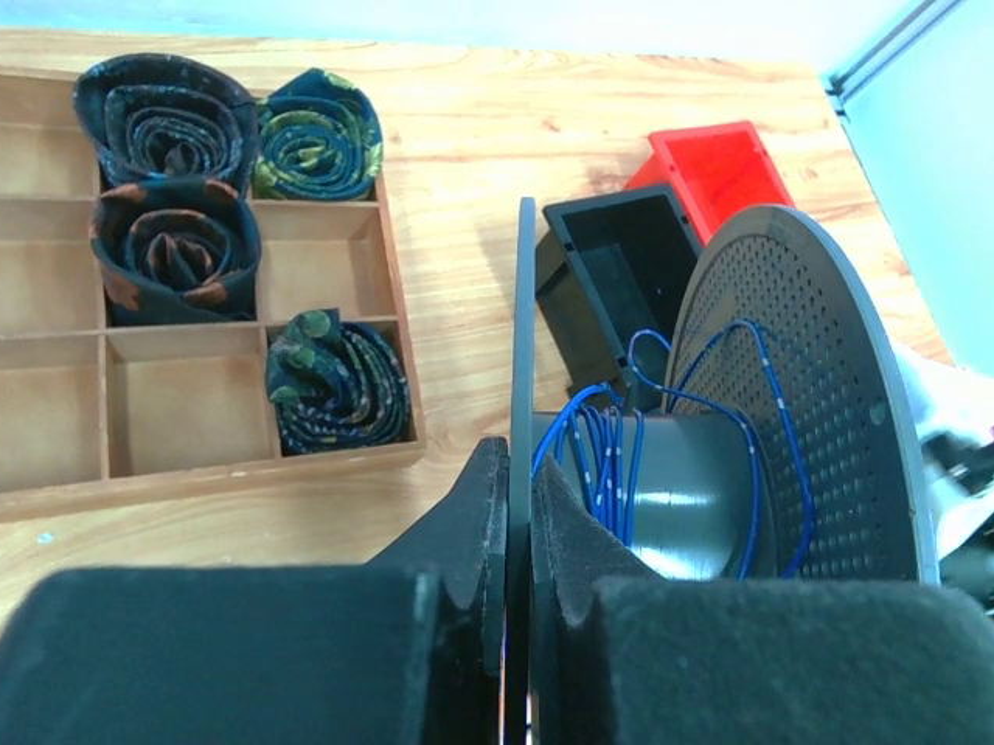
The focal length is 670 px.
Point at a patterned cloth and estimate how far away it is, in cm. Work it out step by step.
Position in the image: (334, 376)
Edges: (327, 309), (345, 447)
Size in pixels = sqrt((345 - 327)^2 + (447 - 309)^2) = 139 px
Real size: about 8.2 cm
Depth = focal length * real size / size in pixels = 670 * 8.2 / 139 = 39.5 cm
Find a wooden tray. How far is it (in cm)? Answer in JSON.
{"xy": [24, 422], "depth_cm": 37.4}
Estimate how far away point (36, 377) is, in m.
0.383
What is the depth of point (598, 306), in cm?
45.9
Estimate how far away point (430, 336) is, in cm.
49.2
